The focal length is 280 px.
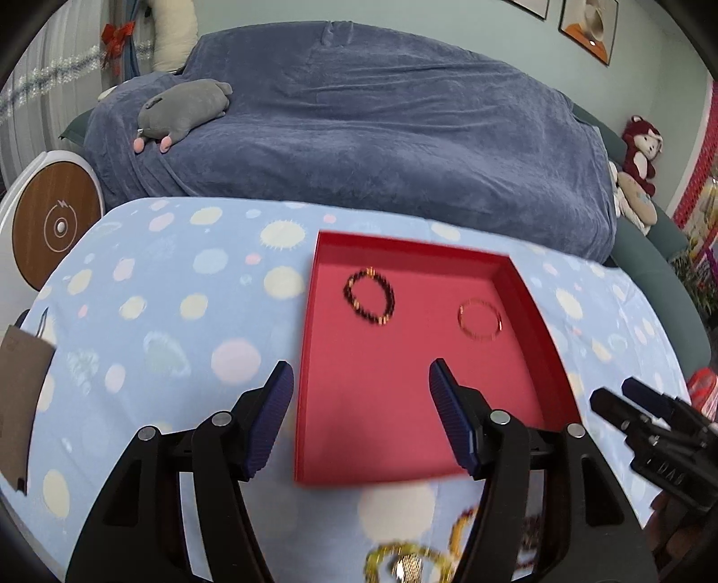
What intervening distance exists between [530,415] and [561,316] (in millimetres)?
186

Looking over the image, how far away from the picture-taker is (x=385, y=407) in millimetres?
218

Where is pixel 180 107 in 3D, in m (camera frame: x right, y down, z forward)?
(-0.633, -0.652, 0.660)

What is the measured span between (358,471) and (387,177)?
2.477ft

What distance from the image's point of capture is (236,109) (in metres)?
0.940

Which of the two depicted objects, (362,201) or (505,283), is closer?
(505,283)

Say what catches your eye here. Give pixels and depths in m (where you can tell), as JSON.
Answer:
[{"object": "grey plush toy", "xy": [184, 110], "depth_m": 0.677}, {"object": "red tray", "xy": [419, 381], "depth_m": 0.240}, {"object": "dark bead bracelet", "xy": [369, 296]}, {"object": "brown card", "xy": [20, 390]}, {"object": "blue blanket", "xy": [359, 126], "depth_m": 0.895}, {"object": "thin gold bangle", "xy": [479, 319]}]

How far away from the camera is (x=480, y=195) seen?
2.592 ft

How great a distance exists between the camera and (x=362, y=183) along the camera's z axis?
0.765 metres

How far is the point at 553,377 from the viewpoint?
217 millimetres

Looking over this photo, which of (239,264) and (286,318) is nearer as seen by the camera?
(286,318)

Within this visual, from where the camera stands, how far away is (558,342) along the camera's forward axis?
293mm

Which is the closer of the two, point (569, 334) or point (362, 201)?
point (569, 334)

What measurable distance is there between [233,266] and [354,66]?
1.092 meters

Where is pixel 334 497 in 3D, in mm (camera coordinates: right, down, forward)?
(-18, 152, 162)

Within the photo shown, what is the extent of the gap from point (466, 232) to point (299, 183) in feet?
1.726

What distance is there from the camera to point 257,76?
915 mm

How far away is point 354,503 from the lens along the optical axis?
0.525 feet
